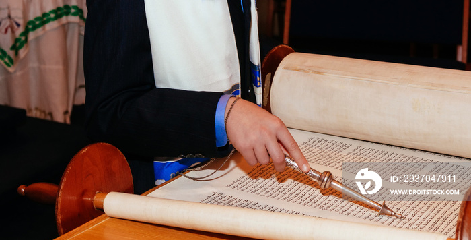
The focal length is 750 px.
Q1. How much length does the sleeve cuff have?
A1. 7.3 cm

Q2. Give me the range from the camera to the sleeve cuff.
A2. 103.3 cm

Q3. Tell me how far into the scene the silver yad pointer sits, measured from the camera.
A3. 99.2 cm

